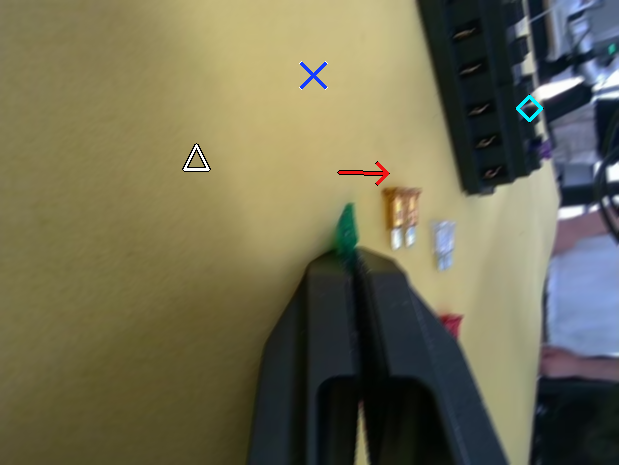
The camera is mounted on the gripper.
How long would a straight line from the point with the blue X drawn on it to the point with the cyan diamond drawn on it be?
That's roughly 13.2cm.
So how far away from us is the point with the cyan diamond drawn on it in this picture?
Somewhere near 17.8cm.
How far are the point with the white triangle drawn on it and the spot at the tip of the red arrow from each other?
I'd say 7.2cm.
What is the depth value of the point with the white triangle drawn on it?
Roughly 7.1cm.
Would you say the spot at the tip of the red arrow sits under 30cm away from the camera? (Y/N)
Y.
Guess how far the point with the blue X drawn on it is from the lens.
Around 9.8cm.
